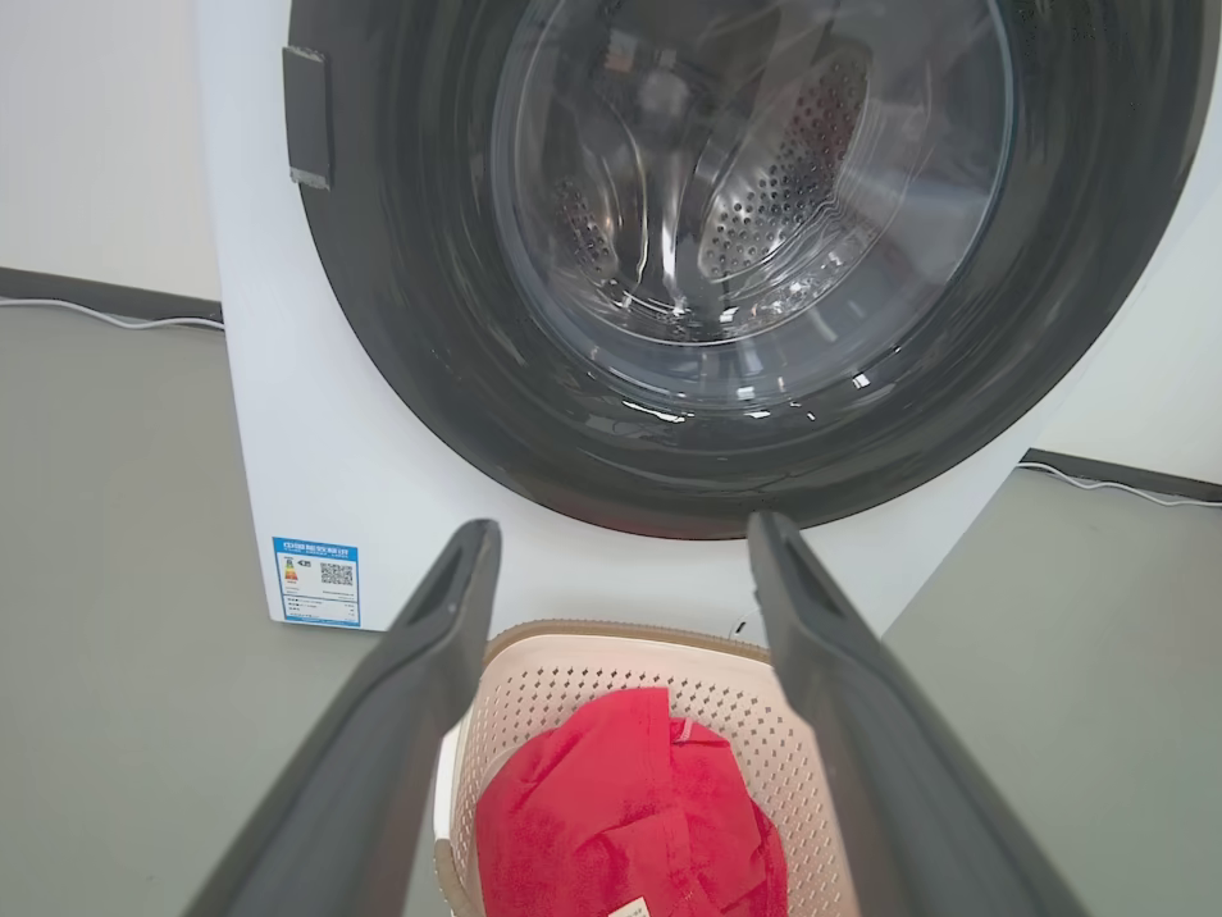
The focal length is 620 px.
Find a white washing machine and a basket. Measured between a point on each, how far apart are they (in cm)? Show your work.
White washing machine: pixel (683, 264), depth ≈ 43.1 cm
Basket: pixel (559, 661), depth ≈ 50.5 cm
Difference in the image plane ≈ 31.6 cm
Depth difference = 50.5 - 43.1 = 7.4 cm
Total distance = √(difference in the image plane² + depth difference²) = √(31.6² + 7.4²) = 32.5 cm
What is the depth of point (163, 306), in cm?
95.0
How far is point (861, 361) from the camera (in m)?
0.43
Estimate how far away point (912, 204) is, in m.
0.40
